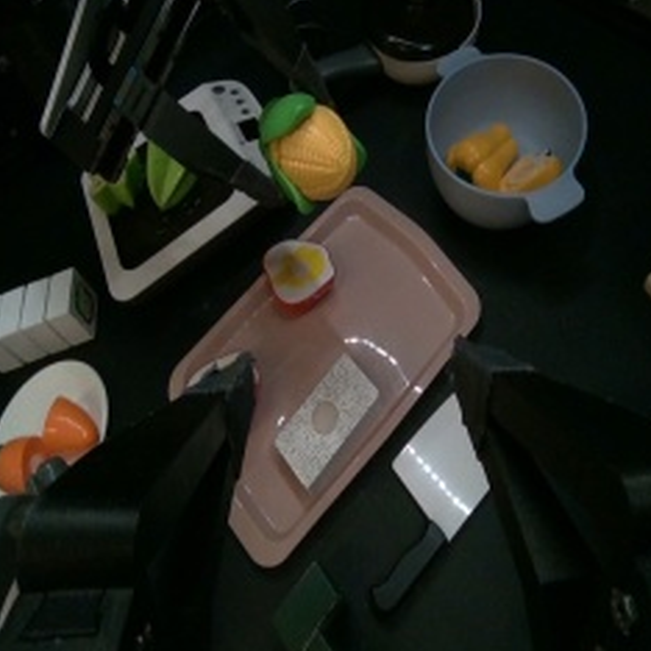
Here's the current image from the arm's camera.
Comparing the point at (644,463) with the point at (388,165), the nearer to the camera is the point at (644,463).
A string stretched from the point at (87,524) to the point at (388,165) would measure 42.1 cm.
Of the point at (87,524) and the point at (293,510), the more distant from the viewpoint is the point at (293,510).
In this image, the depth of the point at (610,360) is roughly 33.1 cm.
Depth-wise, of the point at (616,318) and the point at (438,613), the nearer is the point at (438,613).
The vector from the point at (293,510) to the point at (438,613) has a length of 11.6 cm.
